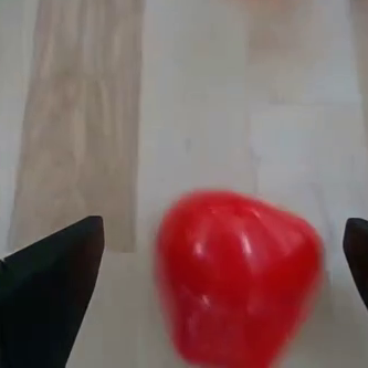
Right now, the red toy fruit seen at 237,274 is 1.3 cm from the gripper tips.
